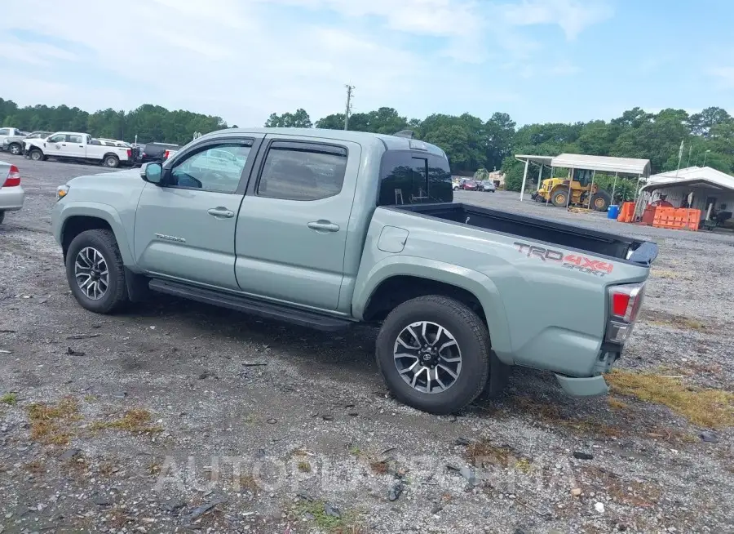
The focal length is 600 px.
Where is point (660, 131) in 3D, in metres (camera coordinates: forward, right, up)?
(75.81, 36.77, 17.03)

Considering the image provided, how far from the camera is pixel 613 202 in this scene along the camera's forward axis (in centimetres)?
3775

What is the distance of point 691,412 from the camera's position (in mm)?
4750

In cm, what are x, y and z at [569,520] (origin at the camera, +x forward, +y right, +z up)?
(316, 106, -132)

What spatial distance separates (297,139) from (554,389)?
2.97m

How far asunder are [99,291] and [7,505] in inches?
123

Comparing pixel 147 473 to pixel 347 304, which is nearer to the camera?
pixel 147 473

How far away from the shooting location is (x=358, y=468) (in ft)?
11.5

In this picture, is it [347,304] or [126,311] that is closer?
[347,304]

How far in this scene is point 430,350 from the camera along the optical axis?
4250mm

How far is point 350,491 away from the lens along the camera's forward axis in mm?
3275

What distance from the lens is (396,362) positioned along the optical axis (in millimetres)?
4371

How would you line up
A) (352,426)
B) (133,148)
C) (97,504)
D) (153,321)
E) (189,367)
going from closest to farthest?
(97,504) < (352,426) < (189,367) < (153,321) < (133,148)

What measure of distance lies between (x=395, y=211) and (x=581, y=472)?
82.5 inches

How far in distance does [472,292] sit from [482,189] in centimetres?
5576

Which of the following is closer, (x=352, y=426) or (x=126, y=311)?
(x=352, y=426)

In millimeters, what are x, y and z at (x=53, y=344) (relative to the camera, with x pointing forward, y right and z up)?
(4992, -2589, -643)

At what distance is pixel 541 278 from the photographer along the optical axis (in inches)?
150

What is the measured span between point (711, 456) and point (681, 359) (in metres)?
2.27

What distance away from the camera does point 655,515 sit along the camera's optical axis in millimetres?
3248

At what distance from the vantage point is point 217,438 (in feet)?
12.2

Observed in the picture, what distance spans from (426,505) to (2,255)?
24.2 ft

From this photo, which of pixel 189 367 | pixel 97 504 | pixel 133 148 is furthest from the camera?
pixel 133 148
